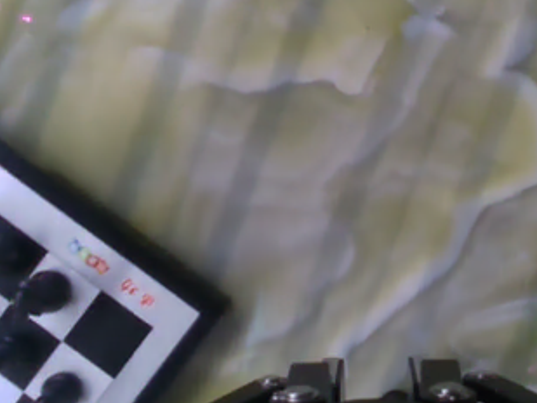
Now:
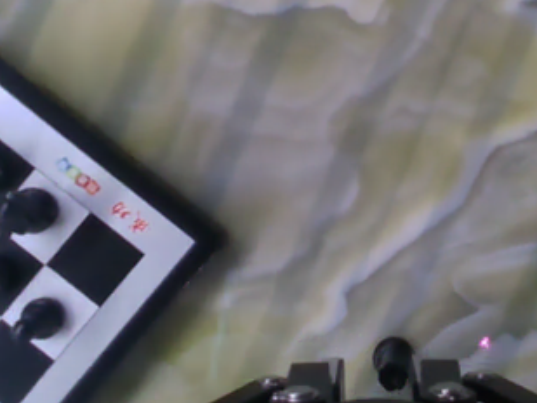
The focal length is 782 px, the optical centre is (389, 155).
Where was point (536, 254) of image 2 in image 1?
[527, 309]
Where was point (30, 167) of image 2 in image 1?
[43, 251]
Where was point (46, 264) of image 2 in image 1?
[62, 341]
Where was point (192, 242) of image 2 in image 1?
[197, 314]
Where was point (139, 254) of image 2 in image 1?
[148, 327]
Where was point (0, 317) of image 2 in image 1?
[23, 391]
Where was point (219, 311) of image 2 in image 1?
[227, 377]
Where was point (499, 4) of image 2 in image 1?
[481, 70]
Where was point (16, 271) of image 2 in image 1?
[35, 349]
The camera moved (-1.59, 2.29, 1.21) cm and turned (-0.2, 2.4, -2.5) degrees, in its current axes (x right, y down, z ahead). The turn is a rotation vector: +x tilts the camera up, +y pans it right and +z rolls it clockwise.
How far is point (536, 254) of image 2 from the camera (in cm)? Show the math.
Same point in image 1: (527, 309)
Lens distortion: small
Corrected for the turn = (527, 309) rotated by (0.2, -2.4, 2.5) degrees = (487, 310)
Shift in y = 310 − 254 = 56 px
Pixels from centre = 310 − 155 = 155 px
Depth = (focal length × move down − pixels from centre × move ahead) ÷ shift = (782 × 2.29 − 155 × 1.21) ÷ 56 = (1790.78 − 187.55) ÷ 56 = 1603.23 ÷ 56 = 28.6 cm
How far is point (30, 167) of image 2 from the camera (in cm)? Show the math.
Same point in image 1: (43, 251)
Lens distortion: small
Corrected for the turn = (43, 251) rotated by (0.2, -2.4, 2.5) degrees = (-1, 234)
Shift in y = 234 − 167 = 67 px
Pixels from centre = 234 − 155 = 79 px
Depth = (focal length × move down − pixels from centre × move ahead) ÷ shift = (782 × 2.29 − 79 × 1.21) ÷ 67 = (1790.78 − 95.59) ÷ 67 = 1695.19 ÷ 67 = 25.3 cm
